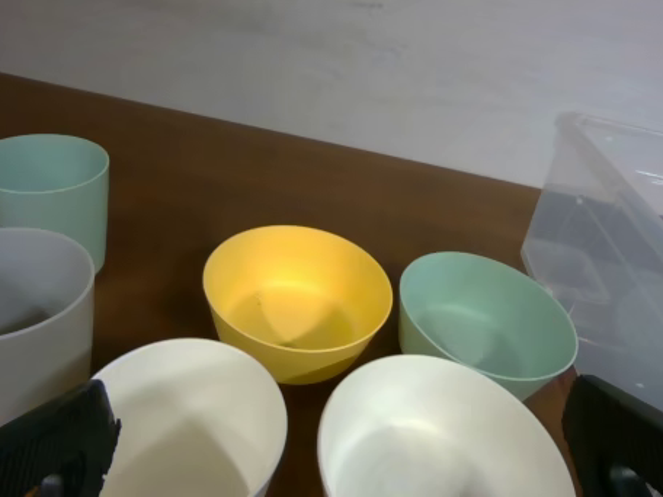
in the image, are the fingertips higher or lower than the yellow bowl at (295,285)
Lower
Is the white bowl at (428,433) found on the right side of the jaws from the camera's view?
Yes
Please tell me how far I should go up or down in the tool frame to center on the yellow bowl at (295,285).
11.9 centimetres down
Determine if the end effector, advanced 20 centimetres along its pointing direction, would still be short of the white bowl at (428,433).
No
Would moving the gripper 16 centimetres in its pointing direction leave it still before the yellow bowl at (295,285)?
Yes
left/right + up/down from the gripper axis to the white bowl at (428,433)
4.8 centimetres right / 14.9 centimetres down
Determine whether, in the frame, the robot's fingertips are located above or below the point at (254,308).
Below
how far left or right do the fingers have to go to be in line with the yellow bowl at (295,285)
3.7 centimetres left
